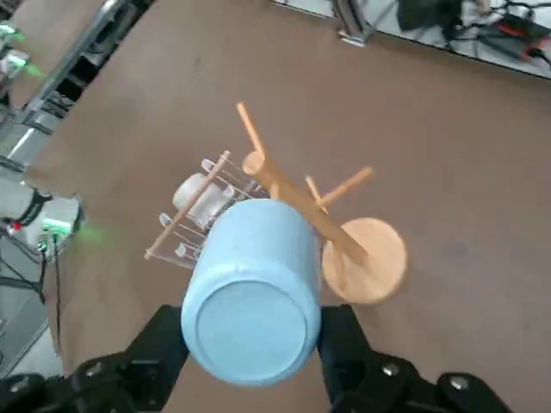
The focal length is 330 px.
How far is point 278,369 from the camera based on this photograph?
0.12m

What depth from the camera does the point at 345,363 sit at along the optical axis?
0.336ft

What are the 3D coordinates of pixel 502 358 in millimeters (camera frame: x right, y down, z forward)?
(293, 194, 431)

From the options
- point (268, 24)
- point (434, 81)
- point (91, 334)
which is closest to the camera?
point (434, 81)

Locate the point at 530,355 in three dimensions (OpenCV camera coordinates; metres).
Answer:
(0.319, 0.185, 0.418)

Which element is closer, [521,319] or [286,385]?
[521,319]

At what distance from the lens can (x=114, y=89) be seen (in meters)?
1.42

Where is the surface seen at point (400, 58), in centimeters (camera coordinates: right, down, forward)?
(25.8, -32.1, 69.7)

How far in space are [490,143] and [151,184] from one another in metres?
0.87

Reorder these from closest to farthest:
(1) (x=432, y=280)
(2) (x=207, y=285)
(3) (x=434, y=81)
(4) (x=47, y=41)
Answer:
(2) (x=207, y=285)
(1) (x=432, y=280)
(3) (x=434, y=81)
(4) (x=47, y=41)

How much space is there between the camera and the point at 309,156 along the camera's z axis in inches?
28.53

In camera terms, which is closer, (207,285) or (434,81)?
(207,285)

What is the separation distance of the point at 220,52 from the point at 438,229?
89.2 centimetres

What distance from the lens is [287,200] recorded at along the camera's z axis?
346 millimetres

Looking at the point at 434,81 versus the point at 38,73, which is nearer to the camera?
the point at 434,81

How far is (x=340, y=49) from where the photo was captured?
79.9cm

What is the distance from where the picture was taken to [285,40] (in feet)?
3.03

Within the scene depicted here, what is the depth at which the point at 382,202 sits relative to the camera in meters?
0.60

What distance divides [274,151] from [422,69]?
1.155 feet

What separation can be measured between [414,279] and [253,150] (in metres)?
0.48

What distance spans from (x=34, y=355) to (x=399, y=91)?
2.87m

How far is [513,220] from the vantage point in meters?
0.48

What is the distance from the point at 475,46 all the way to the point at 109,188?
3.595 feet
